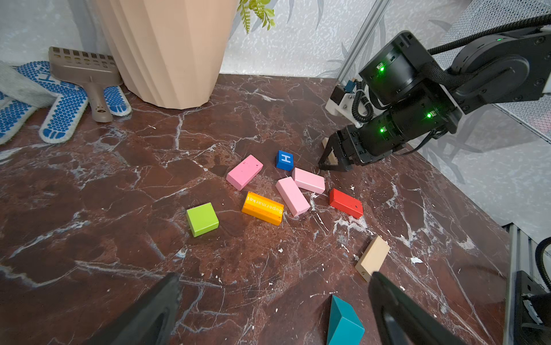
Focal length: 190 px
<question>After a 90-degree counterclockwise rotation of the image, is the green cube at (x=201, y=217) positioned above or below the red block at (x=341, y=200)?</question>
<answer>below</answer>
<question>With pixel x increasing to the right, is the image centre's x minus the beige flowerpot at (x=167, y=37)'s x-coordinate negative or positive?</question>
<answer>positive</answer>
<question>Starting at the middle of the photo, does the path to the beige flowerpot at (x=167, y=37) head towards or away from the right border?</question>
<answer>away from</answer>
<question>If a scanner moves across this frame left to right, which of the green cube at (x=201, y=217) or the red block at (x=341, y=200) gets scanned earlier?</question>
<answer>the green cube</answer>
